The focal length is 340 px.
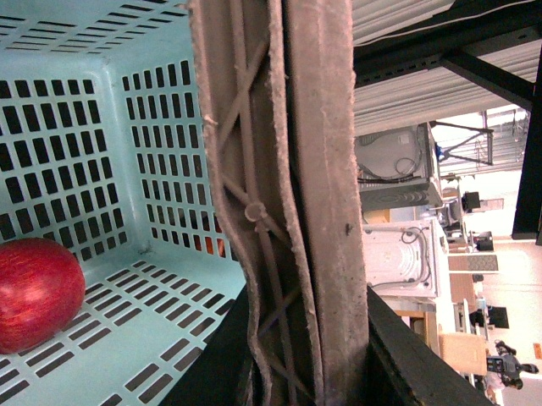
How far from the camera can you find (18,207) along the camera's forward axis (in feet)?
0.900

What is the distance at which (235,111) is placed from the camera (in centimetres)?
7.1

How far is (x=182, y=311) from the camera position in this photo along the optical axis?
0.971 ft

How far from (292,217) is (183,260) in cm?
30.5

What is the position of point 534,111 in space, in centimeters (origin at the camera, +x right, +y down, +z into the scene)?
(43.2, -15.6, 54.8)

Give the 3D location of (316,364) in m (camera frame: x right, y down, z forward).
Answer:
(0.009, 0.032, 0.069)

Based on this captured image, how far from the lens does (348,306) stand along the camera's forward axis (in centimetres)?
6.9

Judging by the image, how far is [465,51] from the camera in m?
0.675

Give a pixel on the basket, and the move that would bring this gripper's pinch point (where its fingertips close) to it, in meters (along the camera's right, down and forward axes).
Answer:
(85, 127), offset (-0.182, -0.095, 0.211)

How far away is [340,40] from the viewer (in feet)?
0.220

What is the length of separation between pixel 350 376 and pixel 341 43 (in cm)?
6.8

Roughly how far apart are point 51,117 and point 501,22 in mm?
766

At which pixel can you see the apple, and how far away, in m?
(34, 292), 0.220 m

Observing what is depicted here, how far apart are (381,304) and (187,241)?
0.949 feet

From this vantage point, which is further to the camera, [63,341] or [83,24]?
[63,341]

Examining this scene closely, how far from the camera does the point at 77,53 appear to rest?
27.9 cm

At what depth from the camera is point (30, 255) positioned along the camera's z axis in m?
0.232

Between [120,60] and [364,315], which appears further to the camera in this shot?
[120,60]

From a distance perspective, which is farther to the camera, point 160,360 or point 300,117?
point 160,360
